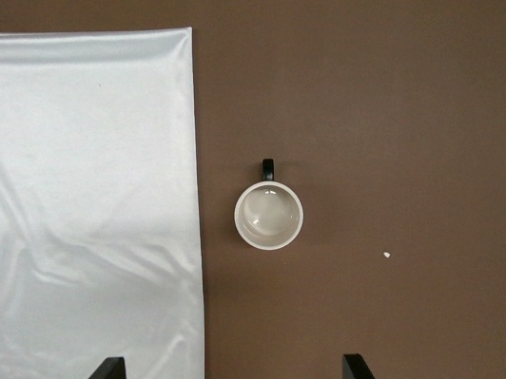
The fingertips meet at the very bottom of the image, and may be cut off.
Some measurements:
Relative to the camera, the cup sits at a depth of 59.3 cm.
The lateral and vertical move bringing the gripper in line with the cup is 3.0 cm right and 2.8 cm up.
